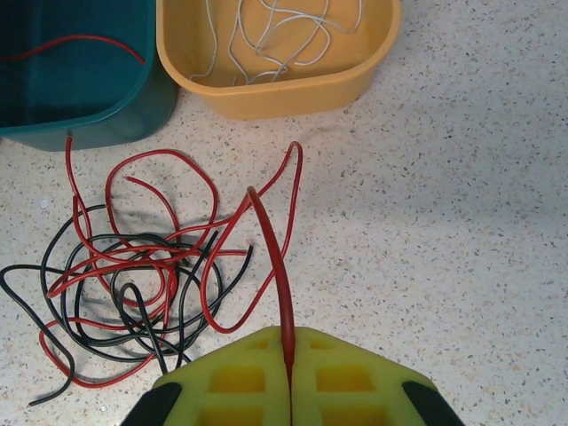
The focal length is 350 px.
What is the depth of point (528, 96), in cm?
26.6
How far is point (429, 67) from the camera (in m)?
0.28
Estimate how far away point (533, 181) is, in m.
0.25
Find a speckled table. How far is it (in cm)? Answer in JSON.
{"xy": [461, 230], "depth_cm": 25.3}
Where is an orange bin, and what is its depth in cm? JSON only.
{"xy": [284, 98], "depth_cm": 23.4}
